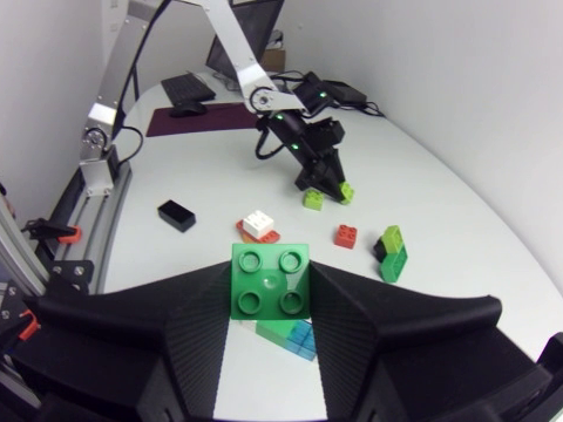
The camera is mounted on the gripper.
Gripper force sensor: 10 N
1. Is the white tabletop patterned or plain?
It's plain.
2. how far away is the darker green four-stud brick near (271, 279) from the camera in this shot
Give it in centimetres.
10.1
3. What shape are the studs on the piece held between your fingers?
Round
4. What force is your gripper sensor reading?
10 N
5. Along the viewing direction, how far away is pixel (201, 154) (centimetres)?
60.8
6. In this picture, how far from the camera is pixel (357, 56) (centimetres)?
109.5
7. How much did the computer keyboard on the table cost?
I can't tell from a photo.
